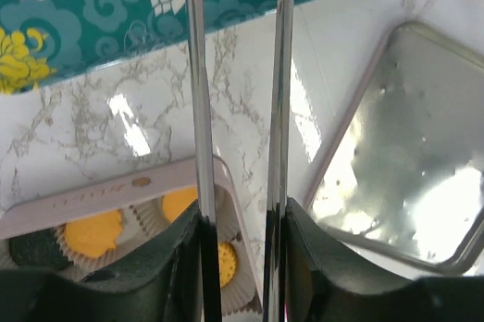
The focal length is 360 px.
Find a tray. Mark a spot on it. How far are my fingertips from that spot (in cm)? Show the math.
Where the fingertips would meet: pixel (243, 206), depth ≈ 14.9 cm
Tray: pixel (434, 154), depth ≈ 31.4 cm
Ahead = object depth − fingertip depth = 31.4 − 14.9 = 16.5 cm
Right of the fingertips ≈ 16.4 cm
Down from the fingertips ≈ -2.4 cm
Total distance = √(ahead² + right² + down²) = √(16.5² + 16.4² + (-2.4)²) = 23.4 cm
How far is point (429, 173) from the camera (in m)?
0.319
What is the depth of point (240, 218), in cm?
24.7
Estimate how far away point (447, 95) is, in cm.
30.0
